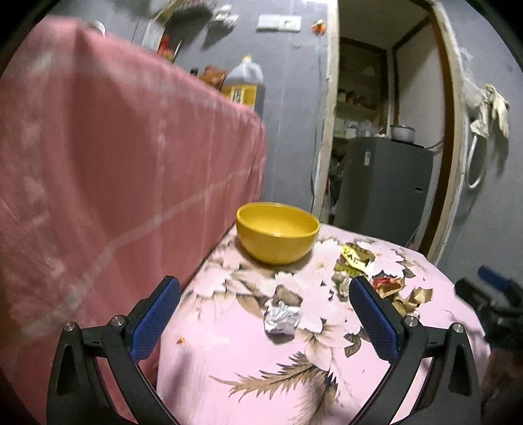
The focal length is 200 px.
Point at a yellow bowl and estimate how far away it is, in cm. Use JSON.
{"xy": [277, 236], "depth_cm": 26.4}
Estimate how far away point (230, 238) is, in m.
0.352
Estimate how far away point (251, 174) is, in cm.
46.3
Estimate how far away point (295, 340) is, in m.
0.170
